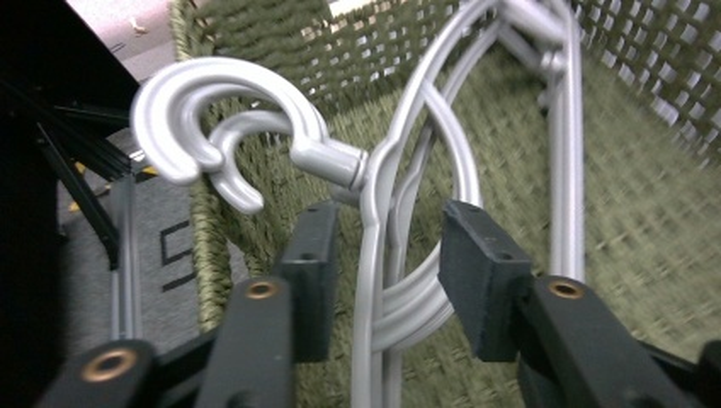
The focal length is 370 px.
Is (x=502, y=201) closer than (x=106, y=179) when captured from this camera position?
Yes

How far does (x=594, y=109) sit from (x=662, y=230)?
8.8 centimetres

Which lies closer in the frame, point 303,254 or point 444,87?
point 303,254

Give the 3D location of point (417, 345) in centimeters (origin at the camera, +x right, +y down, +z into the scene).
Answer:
(3.2, 7.7, 19.7)

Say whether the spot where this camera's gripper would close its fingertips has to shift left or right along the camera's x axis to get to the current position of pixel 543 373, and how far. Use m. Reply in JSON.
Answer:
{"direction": "right", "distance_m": 0.021}

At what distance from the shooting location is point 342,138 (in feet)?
0.890

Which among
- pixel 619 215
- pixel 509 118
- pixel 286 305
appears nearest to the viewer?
pixel 286 305

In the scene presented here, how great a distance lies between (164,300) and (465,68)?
1000 millimetres

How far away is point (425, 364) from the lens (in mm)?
191

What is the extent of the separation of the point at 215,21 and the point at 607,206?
253 millimetres

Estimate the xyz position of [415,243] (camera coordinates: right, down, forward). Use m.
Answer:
(0.035, 0.025, 0.226)

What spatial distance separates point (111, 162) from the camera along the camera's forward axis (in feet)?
3.722

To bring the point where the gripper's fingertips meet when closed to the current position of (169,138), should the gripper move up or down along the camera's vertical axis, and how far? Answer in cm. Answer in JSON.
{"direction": "up", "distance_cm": 3.0}

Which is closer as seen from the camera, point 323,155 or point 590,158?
point 323,155

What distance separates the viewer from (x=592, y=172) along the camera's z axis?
22.1 centimetres

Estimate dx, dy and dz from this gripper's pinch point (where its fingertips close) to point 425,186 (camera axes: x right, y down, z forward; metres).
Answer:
(0.034, -0.018, 0.130)

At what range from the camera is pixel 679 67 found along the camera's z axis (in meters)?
0.205

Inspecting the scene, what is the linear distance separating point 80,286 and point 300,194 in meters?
1.060

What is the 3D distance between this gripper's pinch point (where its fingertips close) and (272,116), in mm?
87

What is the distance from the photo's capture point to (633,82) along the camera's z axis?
23.8 centimetres

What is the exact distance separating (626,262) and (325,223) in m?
0.184

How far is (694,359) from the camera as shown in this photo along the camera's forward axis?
0.167 metres

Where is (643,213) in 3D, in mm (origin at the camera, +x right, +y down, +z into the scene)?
(159, 6, 204)

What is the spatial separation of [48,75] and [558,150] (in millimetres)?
1177

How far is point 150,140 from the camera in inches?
5.24

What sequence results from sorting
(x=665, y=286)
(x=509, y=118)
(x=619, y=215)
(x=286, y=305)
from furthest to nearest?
1. (x=509, y=118)
2. (x=619, y=215)
3. (x=665, y=286)
4. (x=286, y=305)

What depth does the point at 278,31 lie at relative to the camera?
0.232 meters
